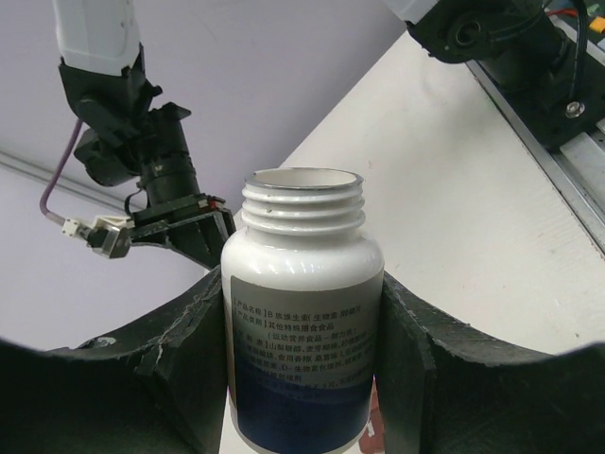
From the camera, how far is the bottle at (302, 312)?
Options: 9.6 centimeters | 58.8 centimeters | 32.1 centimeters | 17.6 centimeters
9.6 centimeters
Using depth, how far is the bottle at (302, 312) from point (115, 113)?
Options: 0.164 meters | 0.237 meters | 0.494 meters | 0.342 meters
0.342 meters
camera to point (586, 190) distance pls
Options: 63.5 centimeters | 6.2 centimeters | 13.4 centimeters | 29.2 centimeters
29.2 centimeters
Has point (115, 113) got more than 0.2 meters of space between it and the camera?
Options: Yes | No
Yes
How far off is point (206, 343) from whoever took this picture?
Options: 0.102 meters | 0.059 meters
0.102 meters
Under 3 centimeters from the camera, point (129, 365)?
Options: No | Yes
No
